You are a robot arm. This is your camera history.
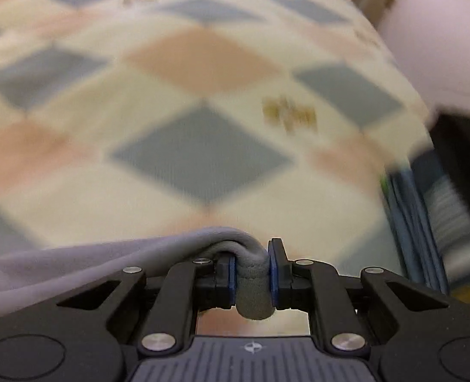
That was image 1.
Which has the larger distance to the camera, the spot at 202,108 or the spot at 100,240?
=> spot at 202,108
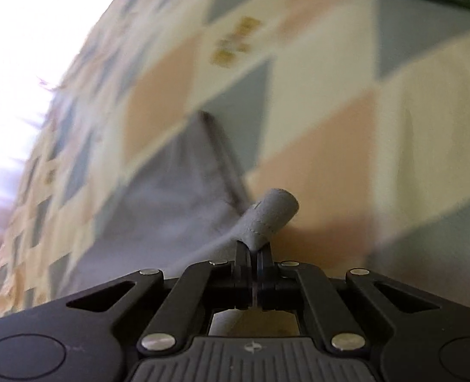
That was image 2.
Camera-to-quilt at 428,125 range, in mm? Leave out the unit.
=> 209
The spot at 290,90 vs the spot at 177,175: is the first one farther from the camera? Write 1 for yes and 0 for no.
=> 0
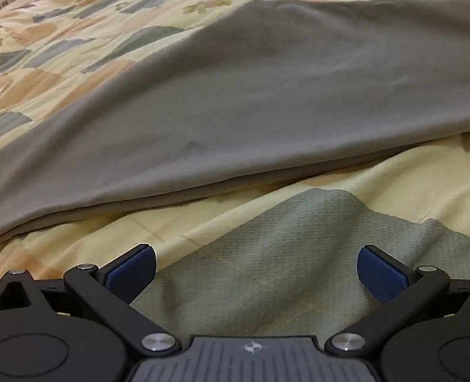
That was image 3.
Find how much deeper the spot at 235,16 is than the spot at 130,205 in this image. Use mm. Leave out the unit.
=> 54
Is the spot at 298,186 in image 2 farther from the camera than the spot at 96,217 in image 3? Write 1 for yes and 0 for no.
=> 1
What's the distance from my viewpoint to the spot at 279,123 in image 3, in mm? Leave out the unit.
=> 210
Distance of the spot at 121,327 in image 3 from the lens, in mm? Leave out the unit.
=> 64
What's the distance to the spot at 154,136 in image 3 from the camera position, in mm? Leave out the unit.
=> 234
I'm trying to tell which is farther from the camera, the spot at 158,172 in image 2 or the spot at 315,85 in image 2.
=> spot at 158,172 in image 2
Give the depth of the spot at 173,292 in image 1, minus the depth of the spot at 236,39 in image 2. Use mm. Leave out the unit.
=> -296
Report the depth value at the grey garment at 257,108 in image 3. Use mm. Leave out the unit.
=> 223
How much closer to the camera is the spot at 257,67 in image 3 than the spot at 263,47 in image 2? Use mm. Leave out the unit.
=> 103
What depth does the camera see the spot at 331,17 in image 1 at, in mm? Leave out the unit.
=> 595
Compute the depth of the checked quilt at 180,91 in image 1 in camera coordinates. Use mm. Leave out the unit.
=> 368
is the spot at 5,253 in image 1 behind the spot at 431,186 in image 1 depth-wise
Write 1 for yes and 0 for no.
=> 0
